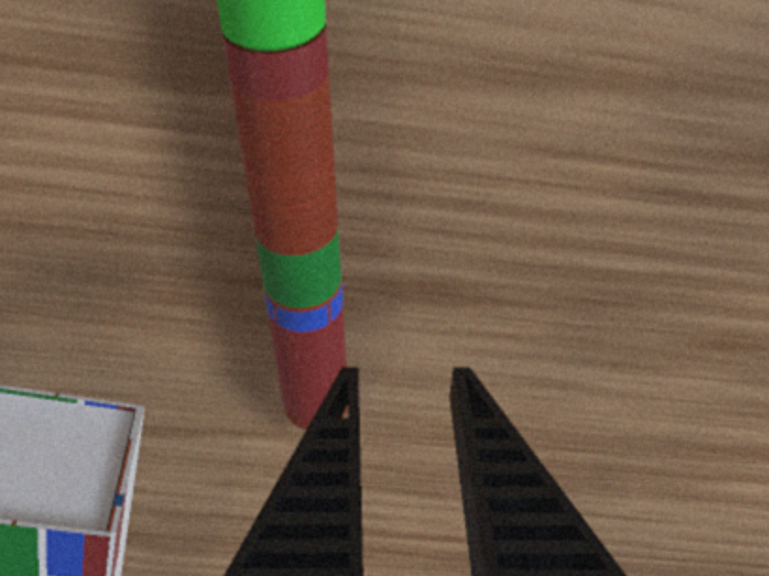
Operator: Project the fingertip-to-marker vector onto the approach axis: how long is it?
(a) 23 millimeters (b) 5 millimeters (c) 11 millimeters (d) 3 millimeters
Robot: a
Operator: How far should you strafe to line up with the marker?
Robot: left by 20 millimeters
